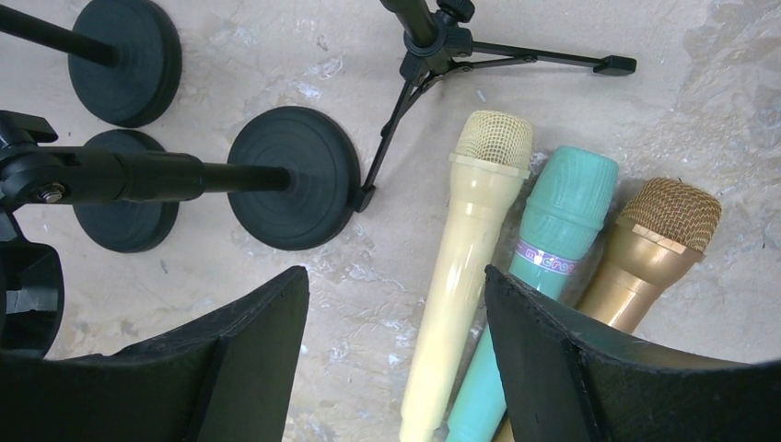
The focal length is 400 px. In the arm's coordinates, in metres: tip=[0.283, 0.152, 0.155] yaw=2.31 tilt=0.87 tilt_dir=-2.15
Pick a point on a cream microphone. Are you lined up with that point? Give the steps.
Cream microphone: pixel (470, 249)
Spot straight below the gripper: (443, 271)
Gap right in the picture: about 0.017 m
Gap up in the picture: about 0.014 m
Picture right, in the arm's axes = (cos(yaw), sin(yaw)) = (cos(2.31), sin(2.31)) = (-0.674, 0.739)
Picture up, in the arm's axes = (-sin(yaw), cos(yaw)) = (-0.739, -0.674)
Move = gap right * picture right + gap up * picture up = 0.017 * (-0.674, 0.739) + 0.014 * (-0.739, -0.674) = (-0.022, 0.003) m
Goal = tip + move = (0.283, 0.152) + (-0.022, 0.003) = (0.261, 0.155) m
Length of the move = sqrt((-0.022)^2 + 0.003^2) = 0.022 m
Lined up (within 0.02 m)? 0.022 >= 0.02, so no
